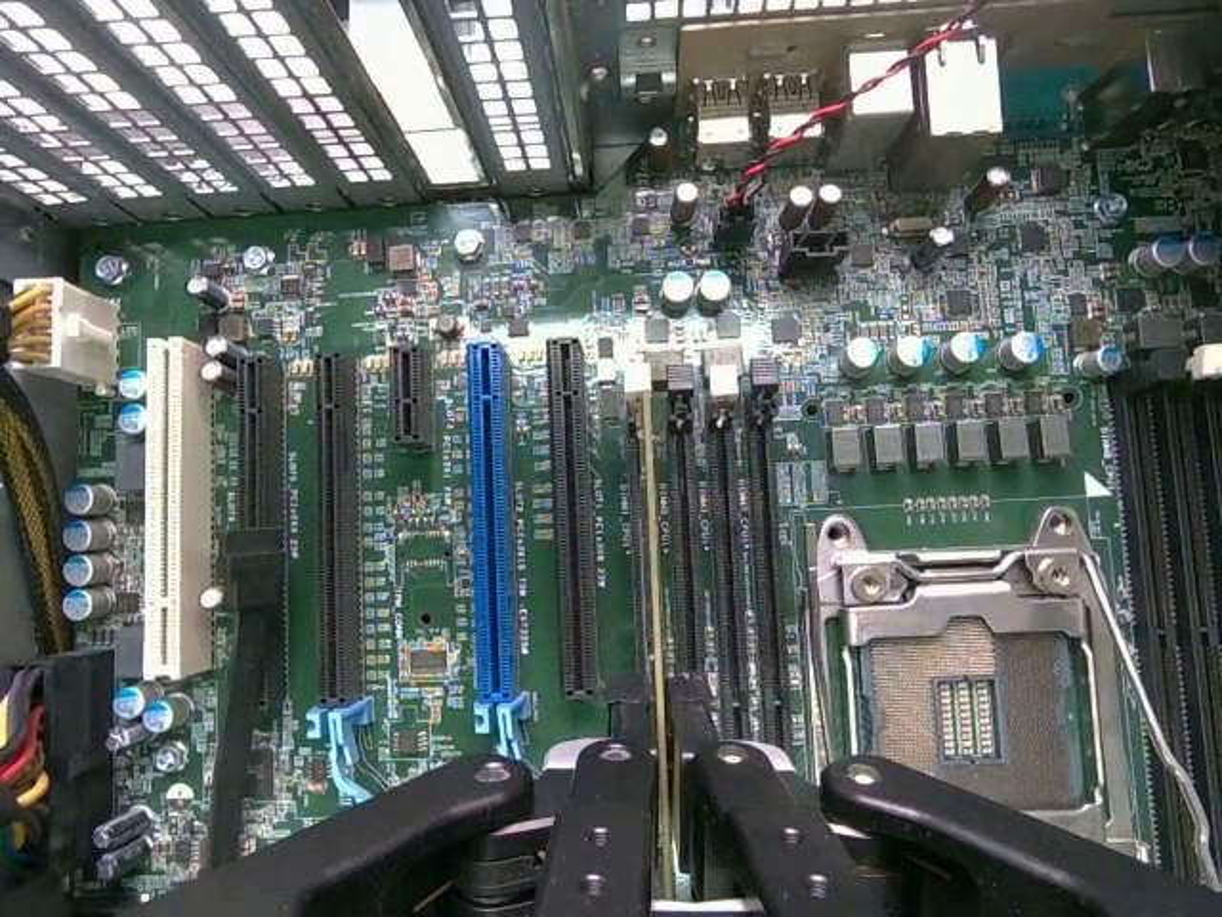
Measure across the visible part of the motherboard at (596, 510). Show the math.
Physical span ~ 26.5 cm
Endpoints: (115, 529), (1120, 491)
Span in the image = sqrt((1120 - 115)**2 + (529 - 491)**2) = 1006 px
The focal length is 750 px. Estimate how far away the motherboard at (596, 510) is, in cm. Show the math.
Distance from the camera = focal length * physical span / span in the image = 750 * 26.5 / 1006 = 19.8 cm
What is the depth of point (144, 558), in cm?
20.1
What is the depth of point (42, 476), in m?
0.192
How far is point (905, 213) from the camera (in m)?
0.201
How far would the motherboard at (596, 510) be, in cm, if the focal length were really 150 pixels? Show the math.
Distance from the camera = focal length * physical span / span in the image = 150 * 26.5 / 1006 = 4.0 cm
